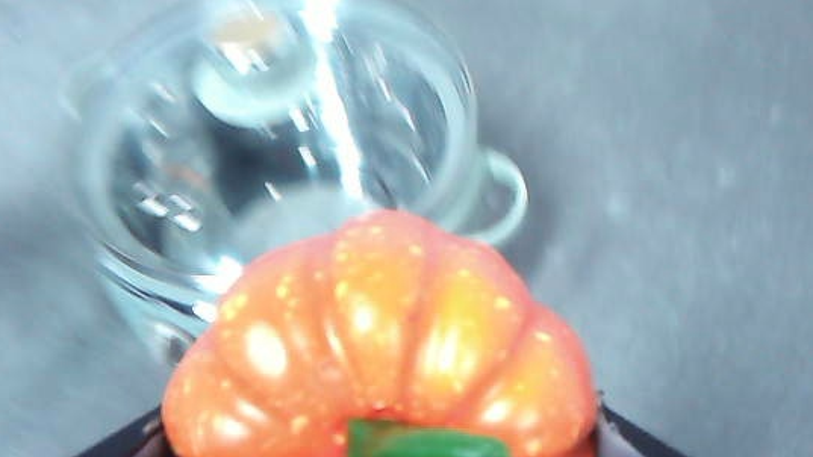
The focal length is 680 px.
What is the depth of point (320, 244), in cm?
12.7
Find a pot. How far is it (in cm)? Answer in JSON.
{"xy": [283, 153], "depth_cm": 51.9}
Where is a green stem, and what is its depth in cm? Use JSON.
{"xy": [426, 453], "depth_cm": 10.6}
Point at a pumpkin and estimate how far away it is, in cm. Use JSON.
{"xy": [380, 448], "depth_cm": 10.8}
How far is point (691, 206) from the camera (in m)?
0.514
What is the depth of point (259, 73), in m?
0.354
